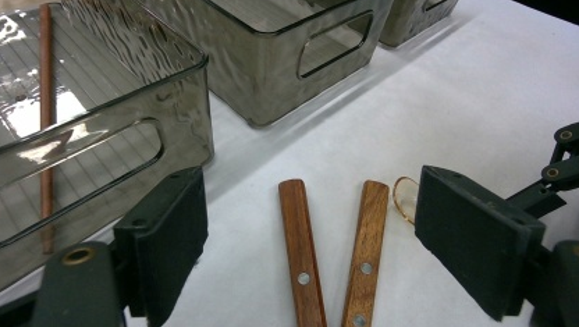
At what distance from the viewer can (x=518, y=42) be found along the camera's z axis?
36.2 cm

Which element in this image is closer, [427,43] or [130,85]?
[130,85]

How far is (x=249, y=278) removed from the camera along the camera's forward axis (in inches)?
6.25

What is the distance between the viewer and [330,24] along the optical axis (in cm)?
20.0

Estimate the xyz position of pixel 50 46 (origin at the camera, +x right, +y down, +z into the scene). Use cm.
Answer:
(-20.1, -9.9, 25.2)

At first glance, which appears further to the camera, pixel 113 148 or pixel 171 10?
pixel 171 10

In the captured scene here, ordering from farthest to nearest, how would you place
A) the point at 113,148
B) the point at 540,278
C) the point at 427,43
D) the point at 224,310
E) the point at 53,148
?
the point at 427,43, the point at 113,148, the point at 224,310, the point at 53,148, the point at 540,278

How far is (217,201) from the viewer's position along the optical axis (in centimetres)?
18.5

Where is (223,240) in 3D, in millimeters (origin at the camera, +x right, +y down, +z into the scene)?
(-37, 43, 170)

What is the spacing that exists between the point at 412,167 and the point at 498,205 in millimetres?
153

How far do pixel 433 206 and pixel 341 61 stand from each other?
0.184 meters

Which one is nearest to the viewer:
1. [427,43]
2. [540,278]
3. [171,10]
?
[540,278]

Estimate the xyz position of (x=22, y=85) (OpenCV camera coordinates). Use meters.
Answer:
(-0.198, -0.058, 0.222)

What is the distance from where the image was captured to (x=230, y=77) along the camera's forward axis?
208mm

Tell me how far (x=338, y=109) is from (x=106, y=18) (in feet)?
0.622

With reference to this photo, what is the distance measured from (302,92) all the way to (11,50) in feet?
0.789

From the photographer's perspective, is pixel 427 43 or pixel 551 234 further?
pixel 427 43

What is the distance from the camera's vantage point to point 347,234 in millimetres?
181

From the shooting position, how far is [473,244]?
0.245 ft

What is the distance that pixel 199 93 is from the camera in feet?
0.500

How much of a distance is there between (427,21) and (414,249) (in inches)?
10.85

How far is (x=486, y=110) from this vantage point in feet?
0.893

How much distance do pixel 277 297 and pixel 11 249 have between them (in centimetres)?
12.0
